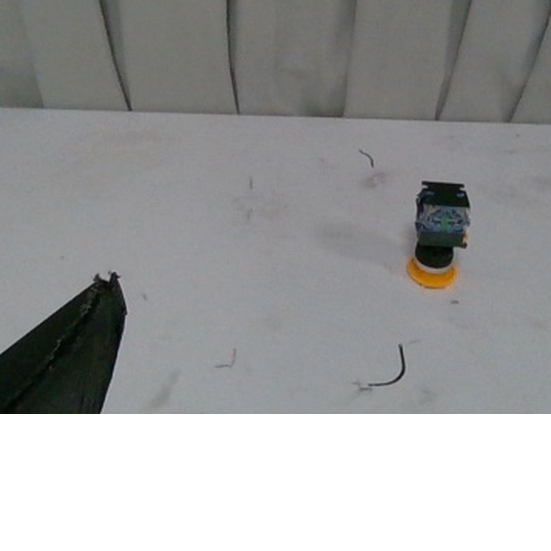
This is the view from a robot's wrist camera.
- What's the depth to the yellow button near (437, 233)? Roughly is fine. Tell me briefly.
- Close to 44 centimeters.
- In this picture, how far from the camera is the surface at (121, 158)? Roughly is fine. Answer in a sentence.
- It's 62 centimeters away.
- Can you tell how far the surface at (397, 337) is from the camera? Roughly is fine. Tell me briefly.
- Estimated at 43 centimeters.
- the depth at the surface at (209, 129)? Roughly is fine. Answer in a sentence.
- I'd say 67 centimeters.
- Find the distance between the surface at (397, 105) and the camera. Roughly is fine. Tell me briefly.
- Looks like 67 centimeters.
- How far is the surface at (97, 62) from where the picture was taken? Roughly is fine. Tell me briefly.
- Maybe 65 centimeters.
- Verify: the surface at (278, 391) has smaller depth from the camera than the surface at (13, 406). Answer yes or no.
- no
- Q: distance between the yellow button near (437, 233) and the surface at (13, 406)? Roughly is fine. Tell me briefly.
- Around 40 centimeters.
